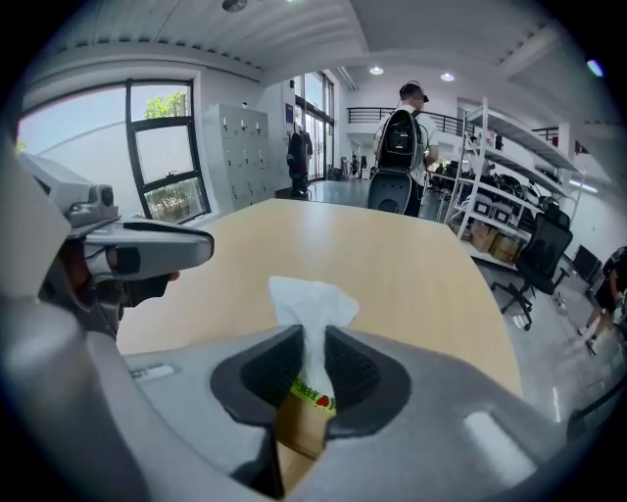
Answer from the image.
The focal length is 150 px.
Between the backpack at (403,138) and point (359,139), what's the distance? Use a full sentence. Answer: Measured point to point, the backpack at (403,138) and point (359,139) are 516.0 cm apart.
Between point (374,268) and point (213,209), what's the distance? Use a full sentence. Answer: Measured point to point, point (374,268) and point (213,209) are 258.7 cm apart.
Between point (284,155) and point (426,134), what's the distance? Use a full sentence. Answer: Measured point to point, point (284,155) and point (426,134) are 285.9 cm apart.
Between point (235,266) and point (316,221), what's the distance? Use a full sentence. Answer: Measured point to point, point (235,266) and point (316,221) are 34.5 cm apart.
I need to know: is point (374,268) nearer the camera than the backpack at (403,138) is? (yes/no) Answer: Yes.
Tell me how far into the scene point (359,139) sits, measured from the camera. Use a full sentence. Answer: The picture puts point (359,139) at a depth of 454.1 cm.
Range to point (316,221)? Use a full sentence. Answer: Point (316,221) sits 56.5 cm from the camera.
